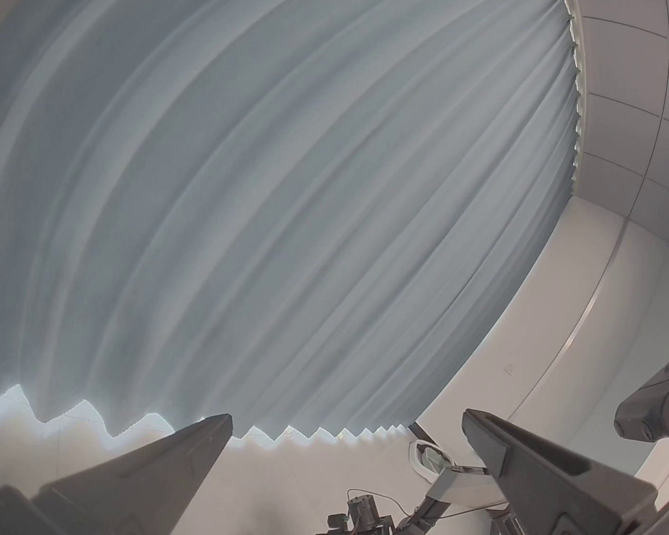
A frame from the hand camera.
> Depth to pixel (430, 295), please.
Approximately 96.1 centimetres.
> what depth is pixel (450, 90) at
About 57.6 centimetres.
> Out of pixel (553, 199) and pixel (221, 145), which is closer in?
I'd say pixel (221, 145).
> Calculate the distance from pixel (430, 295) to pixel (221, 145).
Approximately 87.5 centimetres.
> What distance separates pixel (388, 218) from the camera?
Maybe 67.0 centimetres.
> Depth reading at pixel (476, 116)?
66.2 centimetres, roughly.
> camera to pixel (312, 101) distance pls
That's 42.8 centimetres.
